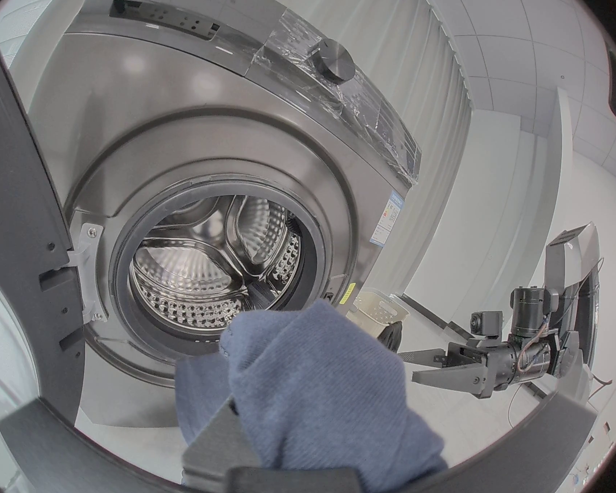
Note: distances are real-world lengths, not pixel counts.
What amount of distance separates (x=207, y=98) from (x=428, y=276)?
2.597 meters

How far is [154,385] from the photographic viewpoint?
8.47 inches

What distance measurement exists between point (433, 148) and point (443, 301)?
5.572 ft

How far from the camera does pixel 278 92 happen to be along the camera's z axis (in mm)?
165

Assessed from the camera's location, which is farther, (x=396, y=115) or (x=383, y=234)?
(x=383, y=234)

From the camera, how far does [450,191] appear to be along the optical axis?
6.645ft

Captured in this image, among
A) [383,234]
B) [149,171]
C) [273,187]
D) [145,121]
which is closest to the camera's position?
[145,121]

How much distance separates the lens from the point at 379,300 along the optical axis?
991 millimetres

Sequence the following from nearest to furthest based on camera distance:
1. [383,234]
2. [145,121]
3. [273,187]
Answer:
1. [145,121]
2. [273,187]
3. [383,234]

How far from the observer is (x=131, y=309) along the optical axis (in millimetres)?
170

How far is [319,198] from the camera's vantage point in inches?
10.61

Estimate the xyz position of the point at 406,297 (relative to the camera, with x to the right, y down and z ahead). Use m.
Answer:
(1.294, 0.659, 2.274)

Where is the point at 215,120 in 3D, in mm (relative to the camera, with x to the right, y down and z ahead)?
(-90, -127, 153)

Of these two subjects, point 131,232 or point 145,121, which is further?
point 131,232

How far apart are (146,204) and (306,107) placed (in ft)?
0.666

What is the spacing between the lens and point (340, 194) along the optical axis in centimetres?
28.5

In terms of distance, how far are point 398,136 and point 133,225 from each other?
0.405m

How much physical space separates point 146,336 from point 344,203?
1.192ft

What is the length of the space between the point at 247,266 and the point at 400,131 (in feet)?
1.780

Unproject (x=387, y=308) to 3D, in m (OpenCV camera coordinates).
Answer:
(0.427, 0.330, 0.943)

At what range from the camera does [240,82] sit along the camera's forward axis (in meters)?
0.141

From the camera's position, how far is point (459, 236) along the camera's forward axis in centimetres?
191.2

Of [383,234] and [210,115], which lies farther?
[383,234]
